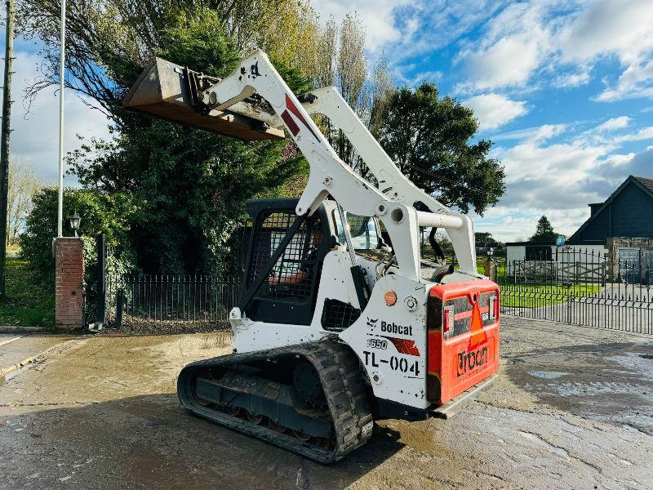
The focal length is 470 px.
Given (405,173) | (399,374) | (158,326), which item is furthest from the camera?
(405,173)

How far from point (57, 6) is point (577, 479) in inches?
776

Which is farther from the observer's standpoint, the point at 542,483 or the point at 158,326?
the point at 158,326

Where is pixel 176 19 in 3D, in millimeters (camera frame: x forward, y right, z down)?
(15867, -5042, -7597)

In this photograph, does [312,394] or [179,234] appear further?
[179,234]

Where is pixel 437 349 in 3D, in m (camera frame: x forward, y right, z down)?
(3.57, 0.84, 0.79)

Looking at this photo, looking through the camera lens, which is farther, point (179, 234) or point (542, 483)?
point (179, 234)

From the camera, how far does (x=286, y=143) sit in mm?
14195

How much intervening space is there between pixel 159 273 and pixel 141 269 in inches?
38.2

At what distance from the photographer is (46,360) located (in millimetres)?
7906

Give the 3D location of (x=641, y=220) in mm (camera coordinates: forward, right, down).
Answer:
(33562, 22404, -1773)

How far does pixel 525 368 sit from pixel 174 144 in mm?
9978

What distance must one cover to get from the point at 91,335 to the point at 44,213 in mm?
3526

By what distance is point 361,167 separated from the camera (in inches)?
926

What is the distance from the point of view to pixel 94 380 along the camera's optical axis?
6.64 m

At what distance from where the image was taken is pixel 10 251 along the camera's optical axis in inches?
1507

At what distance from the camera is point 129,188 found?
49.5 ft

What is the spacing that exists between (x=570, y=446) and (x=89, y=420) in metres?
4.91

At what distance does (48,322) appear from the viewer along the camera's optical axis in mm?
10898

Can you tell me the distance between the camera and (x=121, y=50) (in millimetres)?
16547

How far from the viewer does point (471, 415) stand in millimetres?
5328

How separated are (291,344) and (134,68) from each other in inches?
492

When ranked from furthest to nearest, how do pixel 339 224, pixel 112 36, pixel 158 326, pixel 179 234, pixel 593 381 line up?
pixel 112 36 > pixel 179 234 > pixel 158 326 > pixel 593 381 > pixel 339 224
